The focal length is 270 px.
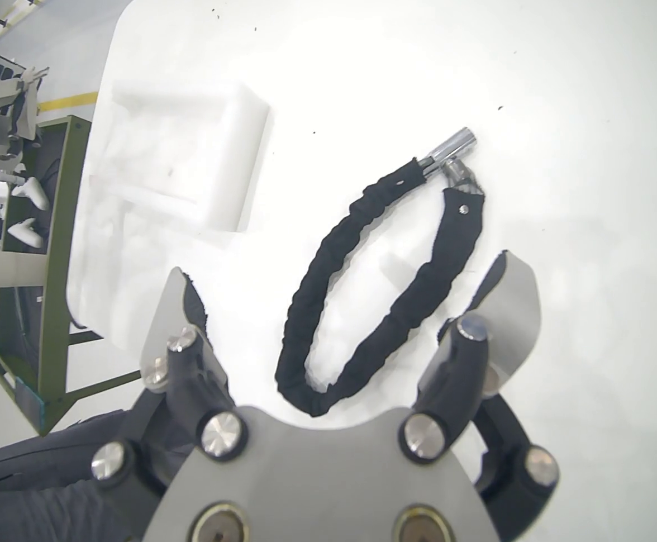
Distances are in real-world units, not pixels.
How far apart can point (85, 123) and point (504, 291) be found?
2.616 ft

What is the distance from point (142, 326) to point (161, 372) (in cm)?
39.3

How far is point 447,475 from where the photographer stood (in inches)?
2.07

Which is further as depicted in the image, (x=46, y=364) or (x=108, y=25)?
(x=108, y=25)

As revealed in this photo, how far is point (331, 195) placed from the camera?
0.900 ft

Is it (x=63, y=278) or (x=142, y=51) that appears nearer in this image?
(x=142, y=51)

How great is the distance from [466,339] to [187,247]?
1.198ft

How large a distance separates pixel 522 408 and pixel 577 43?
301 millimetres

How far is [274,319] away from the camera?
0.305 meters

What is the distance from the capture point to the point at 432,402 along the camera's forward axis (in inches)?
2.55

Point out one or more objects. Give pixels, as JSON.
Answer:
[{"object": "black fabric-covered chain lock", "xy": [361, 285]}]

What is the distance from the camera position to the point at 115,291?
42.0 cm

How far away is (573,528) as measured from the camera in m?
0.196

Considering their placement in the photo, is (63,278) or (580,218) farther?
(63,278)

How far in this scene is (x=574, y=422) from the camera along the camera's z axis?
0.200 meters

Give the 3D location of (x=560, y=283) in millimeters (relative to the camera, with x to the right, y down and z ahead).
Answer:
(181, 10, 203)

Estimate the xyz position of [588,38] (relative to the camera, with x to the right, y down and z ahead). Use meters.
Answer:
(0.213, -0.189, 0.185)

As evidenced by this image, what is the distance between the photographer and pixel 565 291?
0.202m
